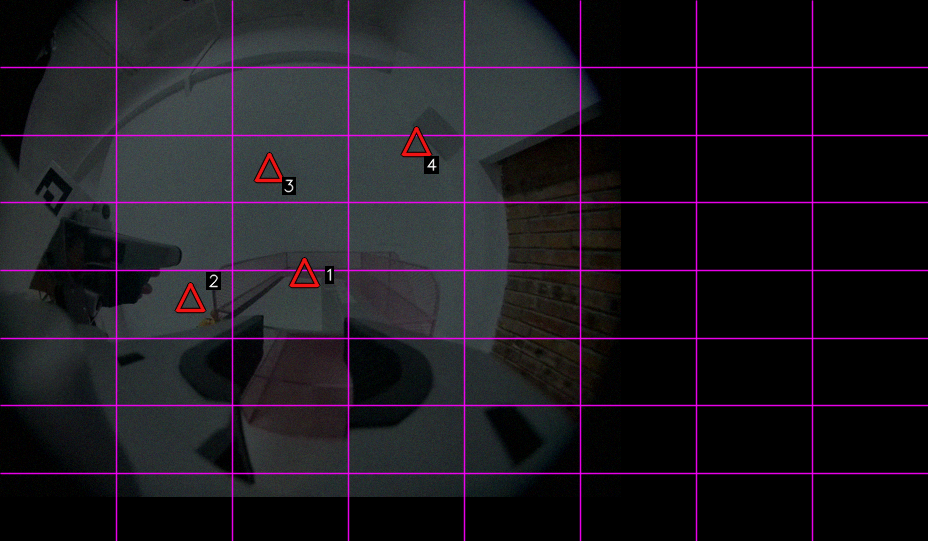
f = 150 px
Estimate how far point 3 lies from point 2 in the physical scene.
Best guess: 60.6 centimetres.
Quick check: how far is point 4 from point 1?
It comes to 73.0 centimetres.
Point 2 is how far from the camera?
Estimated at 49.5 centimetres.
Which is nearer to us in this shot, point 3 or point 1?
Looks like point 1.
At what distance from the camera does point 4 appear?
Looks like 46.9 centimetres.
